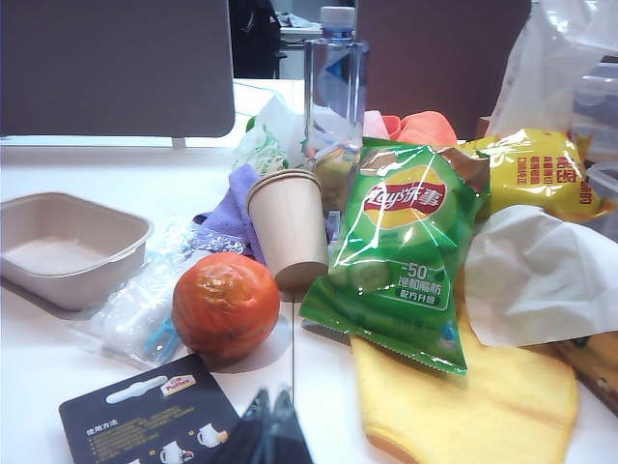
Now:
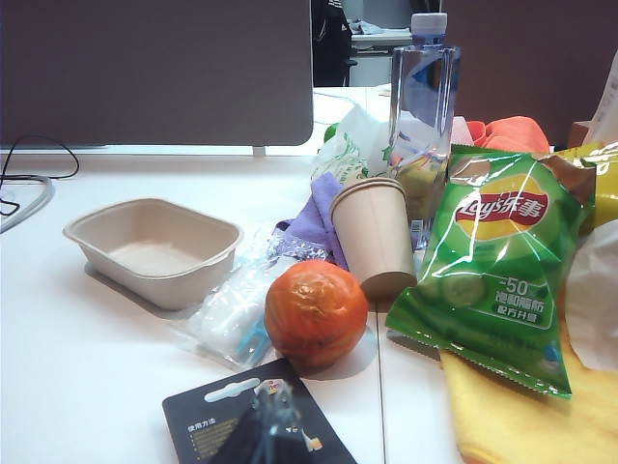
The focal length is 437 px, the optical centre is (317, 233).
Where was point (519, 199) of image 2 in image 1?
[420, 189]
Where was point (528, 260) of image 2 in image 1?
[427, 246]
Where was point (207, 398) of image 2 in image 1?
[108, 400]
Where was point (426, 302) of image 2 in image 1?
[336, 289]
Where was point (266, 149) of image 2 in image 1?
[187, 140]
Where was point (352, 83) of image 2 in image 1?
[283, 76]
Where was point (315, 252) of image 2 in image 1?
[232, 245]
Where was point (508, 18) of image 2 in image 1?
[420, 16]
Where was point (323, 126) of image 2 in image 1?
[244, 117]
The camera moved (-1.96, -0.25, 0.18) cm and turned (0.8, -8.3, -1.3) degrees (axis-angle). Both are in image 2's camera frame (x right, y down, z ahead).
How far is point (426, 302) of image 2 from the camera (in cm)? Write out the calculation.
Match in image 1: (336, 289)
Lens distortion: small
Corrected for the turn = (336, 289) rotated by (-0.8, 8.3, 1.3) degrees = (399, 297)
Shift in x = 399 - 426 = -27 px
Pixels from centre = 399 - 317 = 82 px
Depth = (focal length × move right - pixels from centre × move ahead) / shift = (437 × (-1.96) - 82 × 0.18) / (-27) = (-856.52 - 14.76) / (-27) = -871.28 / (-27) = 32.3 cm
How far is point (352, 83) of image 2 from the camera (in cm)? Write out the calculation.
Match in image 1: (283, 76)
Lens distortion: small
Corrected for the turn = (283, 76) rotated by (-0.8, 8.3, 1.3) degrees = (350, 83)
Shift in x = 350 - 352 = -2 px, too small to triangulate
Depth ≈ 304.8 cm
